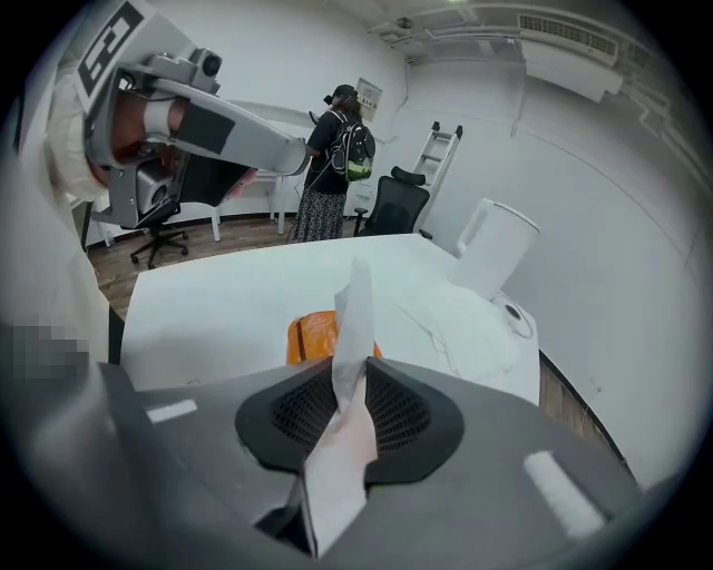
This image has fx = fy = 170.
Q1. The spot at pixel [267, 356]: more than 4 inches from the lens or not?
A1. Yes

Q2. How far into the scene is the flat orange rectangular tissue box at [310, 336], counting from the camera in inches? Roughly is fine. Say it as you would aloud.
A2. Five inches

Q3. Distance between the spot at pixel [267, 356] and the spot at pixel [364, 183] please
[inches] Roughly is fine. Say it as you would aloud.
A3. One hundred sixteen inches

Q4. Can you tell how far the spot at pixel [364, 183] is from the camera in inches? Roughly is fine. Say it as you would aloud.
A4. One hundred one inches

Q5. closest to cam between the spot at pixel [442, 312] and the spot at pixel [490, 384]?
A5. The spot at pixel [490, 384]

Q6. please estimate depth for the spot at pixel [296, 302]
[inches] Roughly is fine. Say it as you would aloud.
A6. Ten inches

